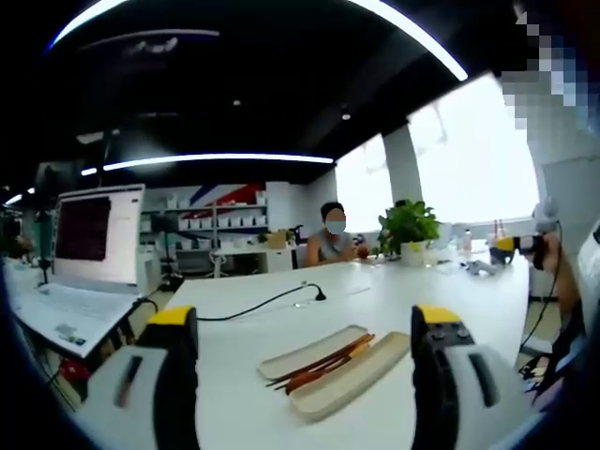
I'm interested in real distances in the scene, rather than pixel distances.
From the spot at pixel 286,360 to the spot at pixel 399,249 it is 97.0 cm.
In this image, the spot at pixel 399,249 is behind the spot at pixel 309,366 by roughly 78.6 cm.
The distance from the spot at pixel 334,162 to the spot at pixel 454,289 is 452.7 cm.
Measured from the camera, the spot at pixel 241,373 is 24.4 cm away.
